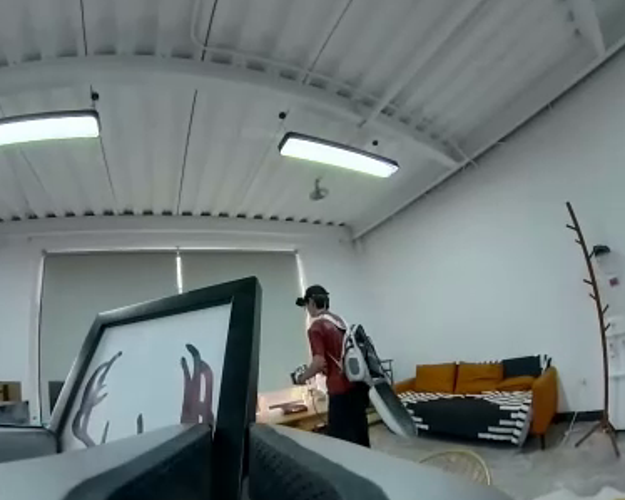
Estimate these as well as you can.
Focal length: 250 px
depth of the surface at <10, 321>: 138 cm
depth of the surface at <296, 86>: 170 cm
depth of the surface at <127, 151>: 174 cm
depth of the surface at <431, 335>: 296 cm
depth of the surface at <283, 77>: 168 cm
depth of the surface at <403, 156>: 280 cm
